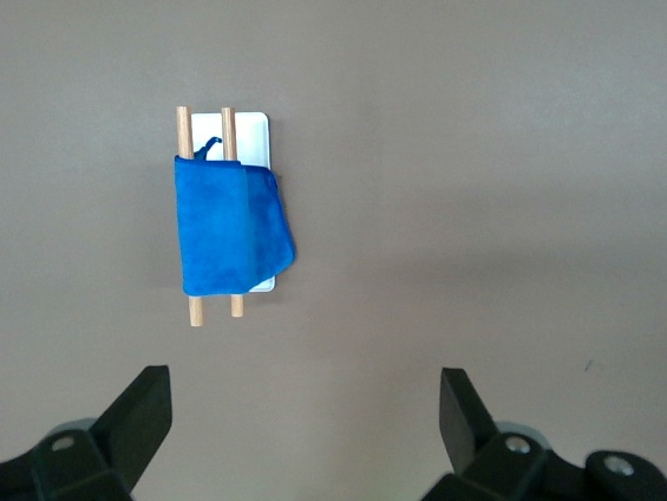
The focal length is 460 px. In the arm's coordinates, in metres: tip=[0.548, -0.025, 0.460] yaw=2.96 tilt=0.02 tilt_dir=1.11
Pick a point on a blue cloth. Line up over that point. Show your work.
Blue cloth: pixel (234, 235)
Spot straight below the gripper: (328, 232)
Gap right in the picture ≈ -0.104 m
Gap up in the picture ≈ 0.012 m
Picture right, in the arm's axes = (cos(yaw), sin(yaw)) = (cos(2.96), sin(2.96)) = (-0.984, 0.181)
Picture up, in the arm's axes = (-sin(yaw), cos(yaw)) = (-0.181, -0.984)
Move = gap right × picture right + gap up × picture up = -0.104 × (-0.984, 0.181) + 0.012 × (-0.181, -0.984) = (0.100, -0.031) m
Goal = tip + move = (0.548, -0.025) + (0.100, -0.031) = (0.648, -0.056) m
Length of the move = √(0.100² + (-0.031)²) = 0.105 m
Lined up already (within 0.02 m)? 0.105 ≥ 0.02, so no
